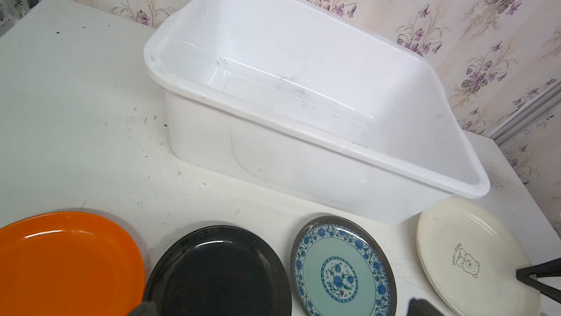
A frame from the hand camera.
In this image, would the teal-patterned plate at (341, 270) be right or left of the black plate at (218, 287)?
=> Right
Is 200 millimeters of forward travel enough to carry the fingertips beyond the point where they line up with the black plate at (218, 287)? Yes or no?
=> Yes
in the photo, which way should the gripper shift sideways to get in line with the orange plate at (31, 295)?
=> Left
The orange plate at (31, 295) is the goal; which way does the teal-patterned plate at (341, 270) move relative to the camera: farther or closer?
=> Closer
